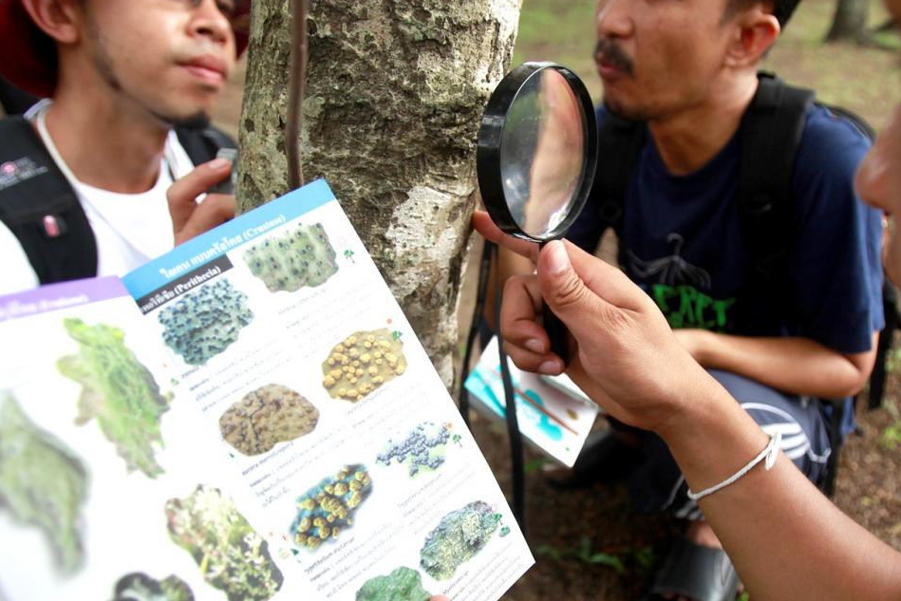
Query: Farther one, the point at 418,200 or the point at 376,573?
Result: The point at 418,200.
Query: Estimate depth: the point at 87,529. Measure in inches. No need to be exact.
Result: 12 inches.
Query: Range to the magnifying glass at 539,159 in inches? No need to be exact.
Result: 20 inches.
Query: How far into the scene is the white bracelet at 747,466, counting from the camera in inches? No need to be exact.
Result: 20 inches.
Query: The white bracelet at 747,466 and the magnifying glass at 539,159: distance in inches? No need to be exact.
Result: 8 inches.
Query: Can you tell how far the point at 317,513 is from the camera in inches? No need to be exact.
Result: 16 inches.
